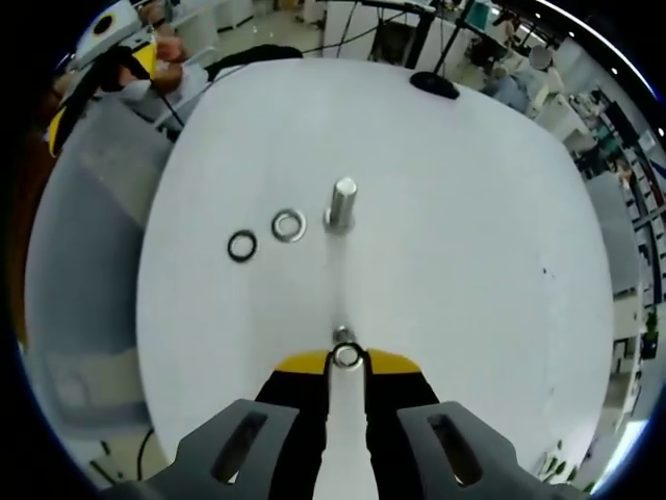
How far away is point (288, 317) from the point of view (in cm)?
19.5

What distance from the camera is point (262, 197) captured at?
226 mm

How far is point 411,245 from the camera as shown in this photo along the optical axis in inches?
8.91

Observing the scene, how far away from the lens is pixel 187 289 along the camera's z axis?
190mm

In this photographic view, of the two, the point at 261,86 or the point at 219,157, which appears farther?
the point at 261,86

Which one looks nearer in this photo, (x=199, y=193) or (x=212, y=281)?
(x=212, y=281)

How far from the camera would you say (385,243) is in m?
0.224

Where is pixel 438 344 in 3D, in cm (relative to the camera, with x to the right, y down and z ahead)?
(10.3, 9.2, 20.0)

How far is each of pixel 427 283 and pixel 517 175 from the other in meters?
0.307

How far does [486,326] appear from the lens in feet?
0.688

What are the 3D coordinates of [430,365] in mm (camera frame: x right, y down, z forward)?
(93, 113, 194)

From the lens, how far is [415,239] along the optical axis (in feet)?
0.751

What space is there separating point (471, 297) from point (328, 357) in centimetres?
20.0

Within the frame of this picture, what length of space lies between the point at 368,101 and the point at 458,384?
413 mm

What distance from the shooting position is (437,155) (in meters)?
0.270

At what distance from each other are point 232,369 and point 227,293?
7.6 cm

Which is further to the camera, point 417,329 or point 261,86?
point 261,86

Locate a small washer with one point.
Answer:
[348, 357]
